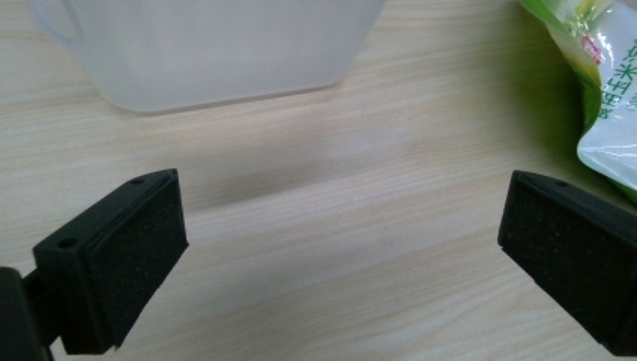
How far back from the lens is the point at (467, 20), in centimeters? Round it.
24 centimeters.
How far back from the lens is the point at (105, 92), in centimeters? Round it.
14 centimeters.
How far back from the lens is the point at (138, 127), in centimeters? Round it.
16 centimeters.
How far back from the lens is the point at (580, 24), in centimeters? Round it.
21 centimeters.
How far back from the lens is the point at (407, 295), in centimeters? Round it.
15 centimeters.
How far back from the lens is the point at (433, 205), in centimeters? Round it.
17 centimeters.
